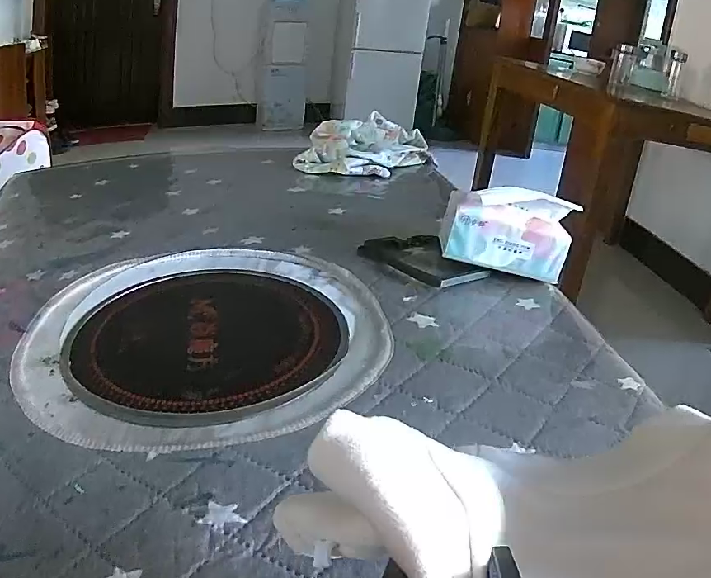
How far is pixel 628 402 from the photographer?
1.430 feet

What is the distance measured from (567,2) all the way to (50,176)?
3849 mm

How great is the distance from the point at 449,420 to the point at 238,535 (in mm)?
167

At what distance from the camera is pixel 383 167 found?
3.019 feet

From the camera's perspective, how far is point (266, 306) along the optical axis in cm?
54.2

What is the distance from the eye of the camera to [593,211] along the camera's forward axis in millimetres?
1743

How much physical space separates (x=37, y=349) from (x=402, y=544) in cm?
43.8

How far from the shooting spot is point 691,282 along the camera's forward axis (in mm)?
2242

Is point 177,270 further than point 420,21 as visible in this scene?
No

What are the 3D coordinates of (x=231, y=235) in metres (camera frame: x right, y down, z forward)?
(-0.140, -0.062, 0.681)

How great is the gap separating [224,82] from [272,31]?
0.50m

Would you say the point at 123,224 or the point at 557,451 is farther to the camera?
the point at 123,224

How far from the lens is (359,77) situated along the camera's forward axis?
12.961 ft

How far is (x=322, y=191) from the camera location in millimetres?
834

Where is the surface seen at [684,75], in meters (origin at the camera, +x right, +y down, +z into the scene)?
(1.266, -0.929, 2.130)

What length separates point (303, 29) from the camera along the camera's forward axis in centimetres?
403.9

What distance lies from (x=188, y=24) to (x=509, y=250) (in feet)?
13.53

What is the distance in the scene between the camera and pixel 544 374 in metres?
0.46

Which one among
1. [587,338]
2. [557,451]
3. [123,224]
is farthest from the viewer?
[123,224]

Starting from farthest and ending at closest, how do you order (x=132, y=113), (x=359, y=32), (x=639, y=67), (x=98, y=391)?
(x=132, y=113) > (x=359, y=32) > (x=639, y=67) > (x=98, y=391)

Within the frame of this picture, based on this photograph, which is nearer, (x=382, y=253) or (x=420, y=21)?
(x=382, y=253)

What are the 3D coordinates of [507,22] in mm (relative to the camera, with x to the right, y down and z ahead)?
(958, -1874, 3868)

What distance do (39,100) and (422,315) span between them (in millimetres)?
3993
